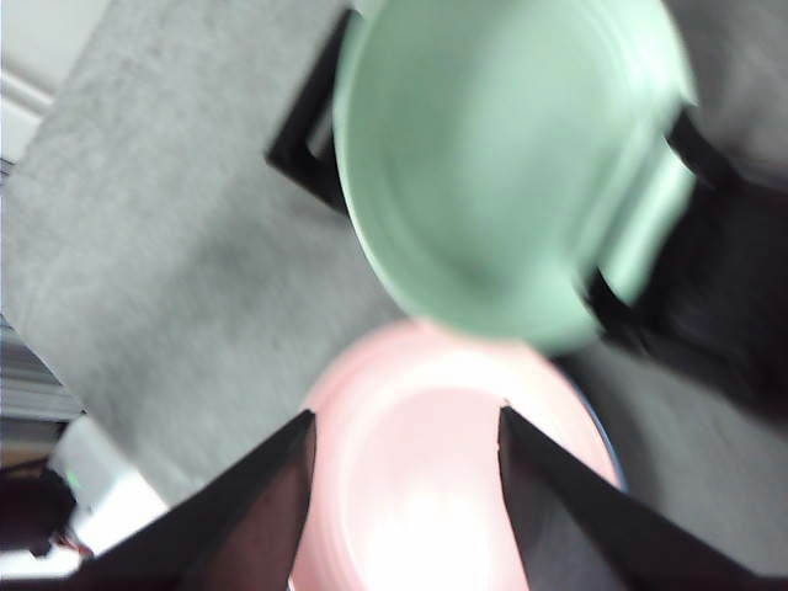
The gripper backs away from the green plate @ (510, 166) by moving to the left.
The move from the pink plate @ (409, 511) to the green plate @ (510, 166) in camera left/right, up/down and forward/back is 5.3 cm to the right, 20.1 cm up and 4.7 cm back.
